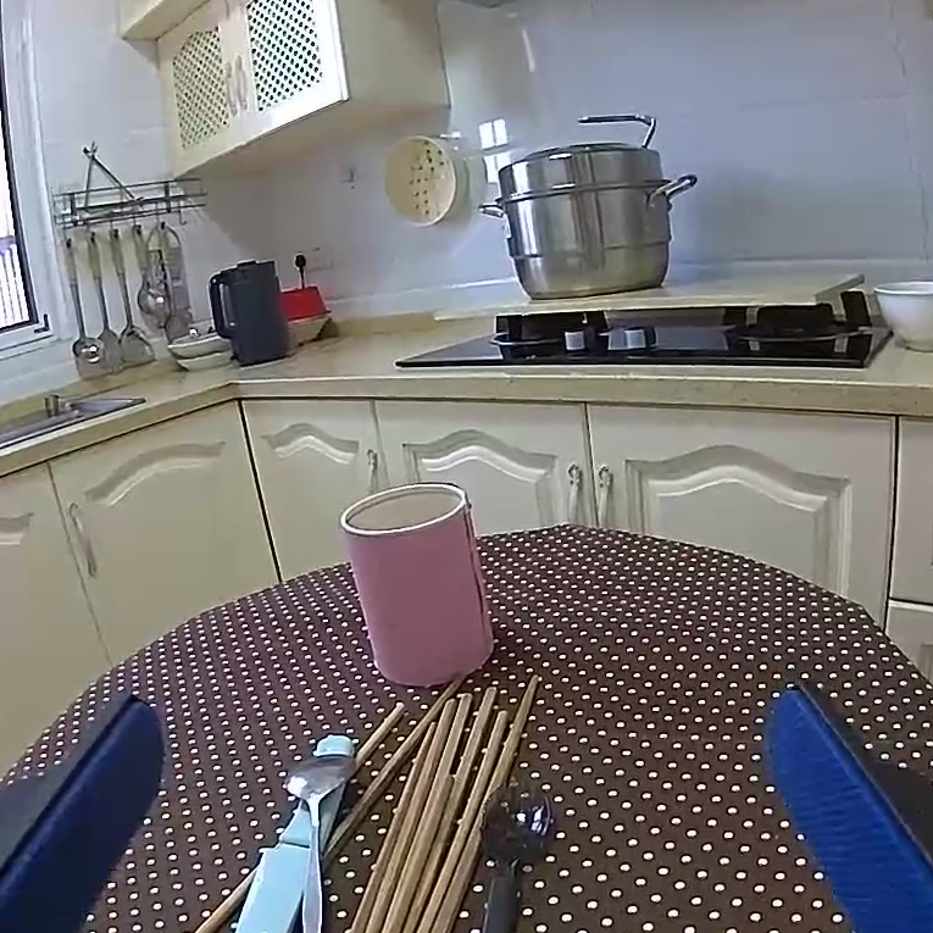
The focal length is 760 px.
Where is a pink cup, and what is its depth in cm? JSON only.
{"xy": [410, 542], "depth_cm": 44.0}
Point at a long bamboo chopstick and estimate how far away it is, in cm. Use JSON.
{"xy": [214, 922], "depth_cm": 28.2}
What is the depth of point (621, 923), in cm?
26.3
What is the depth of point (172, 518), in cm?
139.6
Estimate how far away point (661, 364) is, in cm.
95.0
